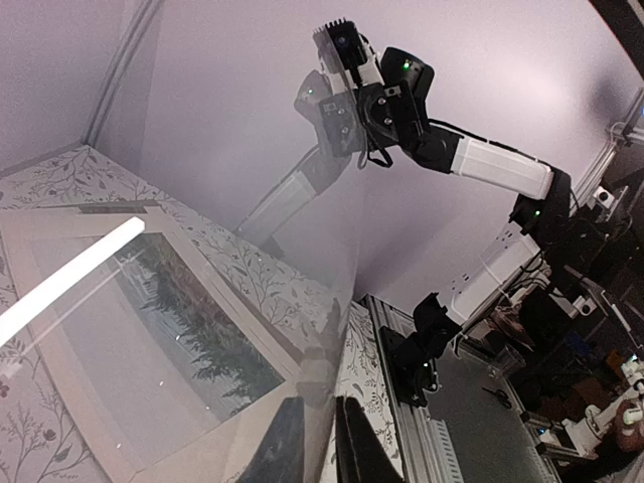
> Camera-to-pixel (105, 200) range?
0.485 m
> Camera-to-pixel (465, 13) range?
0.541 m
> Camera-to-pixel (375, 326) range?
0.700 m
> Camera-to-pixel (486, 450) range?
0.523 m
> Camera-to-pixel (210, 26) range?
0.550 m
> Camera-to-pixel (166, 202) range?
0.603 m
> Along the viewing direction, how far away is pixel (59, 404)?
0.218 m
